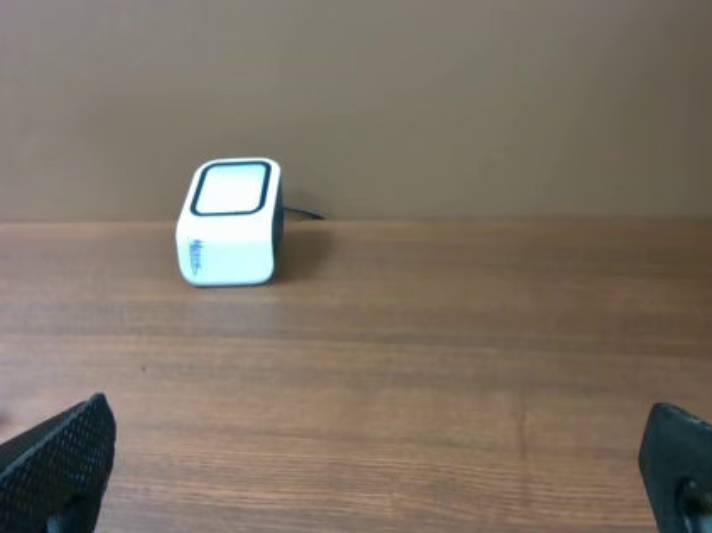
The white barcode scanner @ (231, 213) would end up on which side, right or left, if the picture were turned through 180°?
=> right
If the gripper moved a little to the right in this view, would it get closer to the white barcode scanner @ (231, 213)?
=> no
